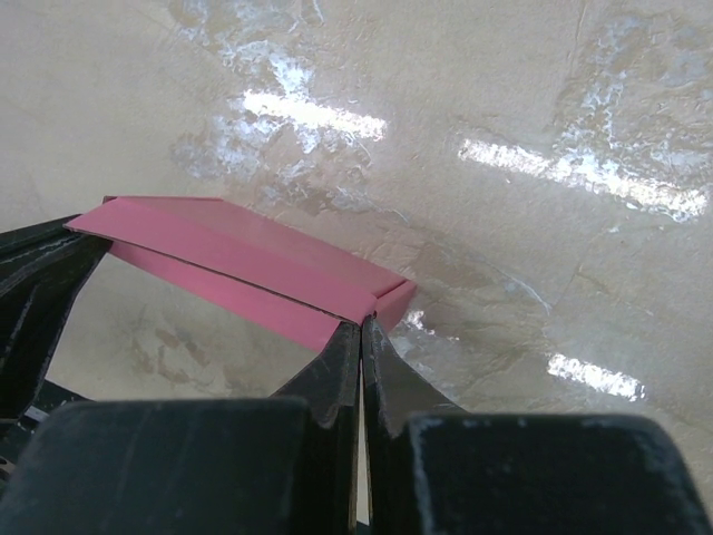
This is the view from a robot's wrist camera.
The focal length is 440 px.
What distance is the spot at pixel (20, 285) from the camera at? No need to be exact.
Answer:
I'd say 151 mm.
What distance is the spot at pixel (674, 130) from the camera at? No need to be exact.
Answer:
I'd say 193 mm.
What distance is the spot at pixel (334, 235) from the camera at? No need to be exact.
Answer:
I'd say 244 mm.
